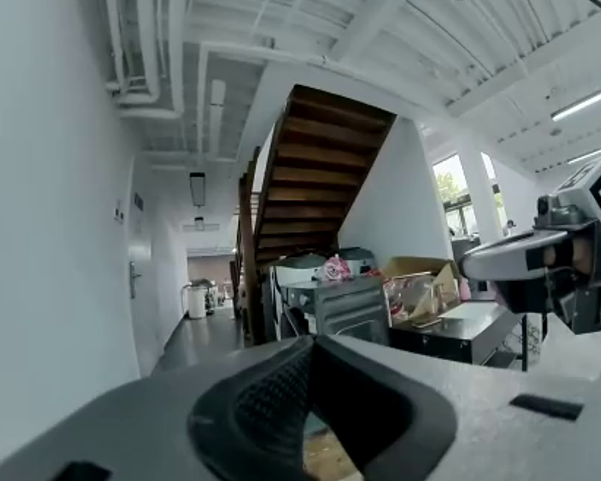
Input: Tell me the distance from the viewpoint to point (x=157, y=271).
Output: 9.1ft
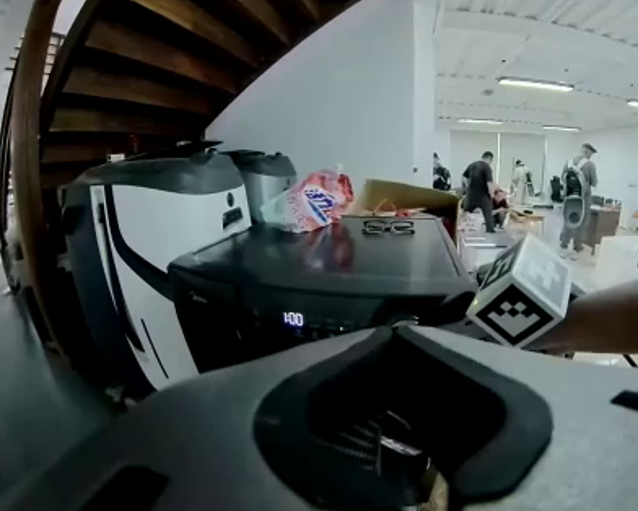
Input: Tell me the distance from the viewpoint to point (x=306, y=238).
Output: 2.2ft
